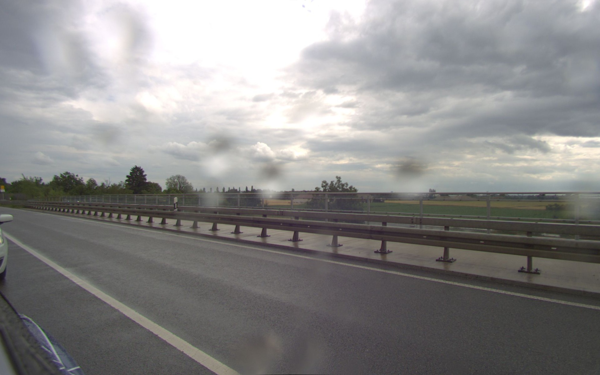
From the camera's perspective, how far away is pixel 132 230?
1269 centimetres

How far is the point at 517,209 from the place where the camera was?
7.98 m

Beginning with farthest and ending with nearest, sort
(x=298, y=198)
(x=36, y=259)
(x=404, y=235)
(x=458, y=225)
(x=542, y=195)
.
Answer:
(x=298, y=198) → (x=542, y=195) → (x=36, y=259) → (x=404, y=235) → (x=458, y=225)

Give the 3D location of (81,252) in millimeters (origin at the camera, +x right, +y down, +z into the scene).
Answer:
(-5481, 1635, 7971)

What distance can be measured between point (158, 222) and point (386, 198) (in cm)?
1093

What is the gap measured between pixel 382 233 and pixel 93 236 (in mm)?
9824

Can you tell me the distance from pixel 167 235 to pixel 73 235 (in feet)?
10.5

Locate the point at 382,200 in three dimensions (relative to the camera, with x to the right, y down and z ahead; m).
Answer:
(2.90, 0.46, 10.45)

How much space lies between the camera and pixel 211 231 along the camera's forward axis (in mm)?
11323

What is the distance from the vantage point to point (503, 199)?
8.26 metres

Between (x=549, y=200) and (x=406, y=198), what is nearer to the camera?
(x=549, y=200)

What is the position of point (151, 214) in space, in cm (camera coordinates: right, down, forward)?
(-661, 125, 1434)

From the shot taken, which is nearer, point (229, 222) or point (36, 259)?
point (36, 259)

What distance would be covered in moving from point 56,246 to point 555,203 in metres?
13.3

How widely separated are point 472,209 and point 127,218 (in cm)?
1606

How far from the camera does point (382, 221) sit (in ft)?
22.8

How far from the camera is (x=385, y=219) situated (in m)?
6.94

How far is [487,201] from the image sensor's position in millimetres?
8480

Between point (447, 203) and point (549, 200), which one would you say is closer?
point (549, 200)

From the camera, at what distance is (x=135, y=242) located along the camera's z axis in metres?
9.54

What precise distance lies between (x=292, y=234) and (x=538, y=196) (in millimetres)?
6697

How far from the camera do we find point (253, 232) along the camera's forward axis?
10536mm

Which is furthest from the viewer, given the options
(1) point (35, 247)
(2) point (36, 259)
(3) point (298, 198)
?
(3) point (298, 198)
